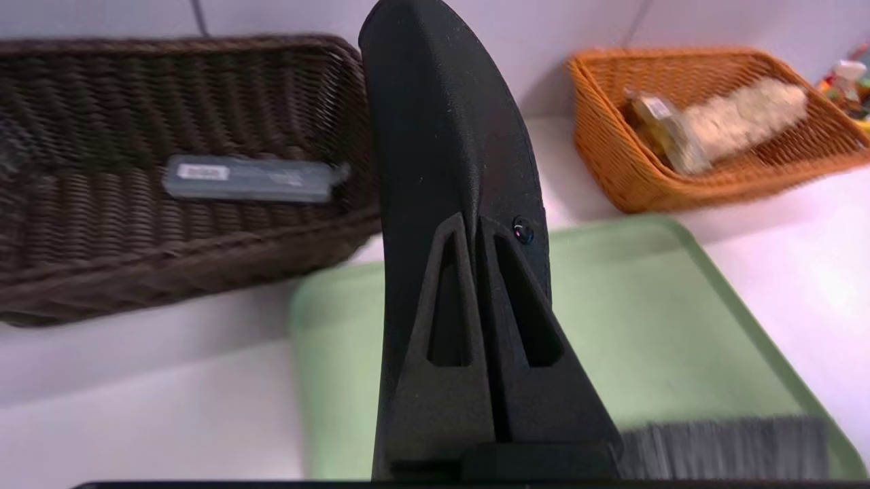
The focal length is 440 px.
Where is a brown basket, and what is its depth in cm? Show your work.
Position in the image: (136, 204)
Endpoints: (186, 39), (190, 298)
Size in the image = √((190 − 186)² + (298 − 39)²) = 259 px
Physical size ≈ 18.7 cm
Distance = focal length × physical size / size in the image = 440 × 18.7 / 259 = 31.8 cm
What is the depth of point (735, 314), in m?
0.392
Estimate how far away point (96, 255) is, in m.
0.314
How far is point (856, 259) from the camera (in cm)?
46.3
